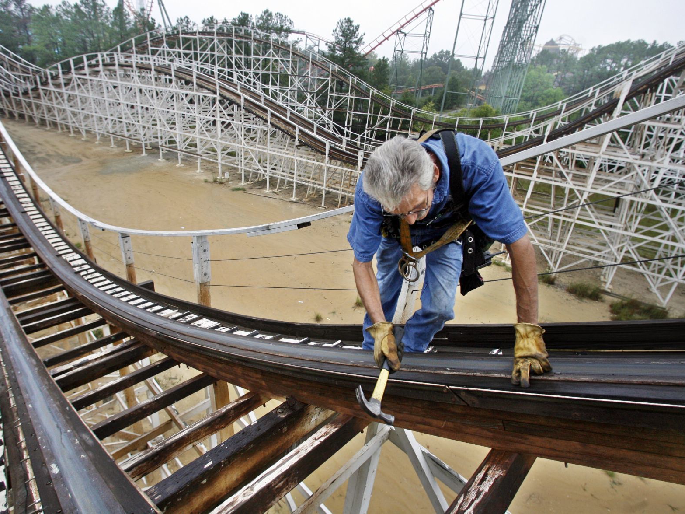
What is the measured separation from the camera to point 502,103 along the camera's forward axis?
21903 mm

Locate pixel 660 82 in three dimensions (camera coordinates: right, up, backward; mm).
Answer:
(6729, 3713, -7868)

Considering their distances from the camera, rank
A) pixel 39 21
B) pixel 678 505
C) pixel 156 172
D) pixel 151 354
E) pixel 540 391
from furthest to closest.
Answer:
pixel 39 21 > pixel 156 172 > pixel 678 505 > pixel 151 354 > pixel 540 391

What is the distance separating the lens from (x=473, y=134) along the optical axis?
15.8m

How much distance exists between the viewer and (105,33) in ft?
117

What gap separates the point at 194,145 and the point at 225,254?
10442mm

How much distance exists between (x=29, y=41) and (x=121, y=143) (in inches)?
1447

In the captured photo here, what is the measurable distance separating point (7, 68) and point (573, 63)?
6871 cm

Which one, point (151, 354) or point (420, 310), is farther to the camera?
point (151, 354)

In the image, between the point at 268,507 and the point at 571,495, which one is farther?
the point at 571,495

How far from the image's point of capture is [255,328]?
2.71 meters

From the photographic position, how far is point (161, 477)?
14.5ft

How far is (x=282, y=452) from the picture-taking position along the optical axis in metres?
1.47

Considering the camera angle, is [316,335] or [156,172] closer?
[316,335]

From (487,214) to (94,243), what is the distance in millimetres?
9560

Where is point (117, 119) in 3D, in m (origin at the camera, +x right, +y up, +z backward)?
(-9.42, 5.74, -14.50)

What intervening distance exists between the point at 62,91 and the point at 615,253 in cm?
2149

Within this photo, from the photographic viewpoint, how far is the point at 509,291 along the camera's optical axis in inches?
320

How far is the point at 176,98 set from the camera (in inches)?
502

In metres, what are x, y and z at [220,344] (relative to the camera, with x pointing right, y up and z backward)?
(-0.74, -0.53, -2.15)

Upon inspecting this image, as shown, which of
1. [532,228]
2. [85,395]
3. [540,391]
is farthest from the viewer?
[532,228]

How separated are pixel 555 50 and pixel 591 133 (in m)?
87.7

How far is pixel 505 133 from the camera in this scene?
48.5 feet
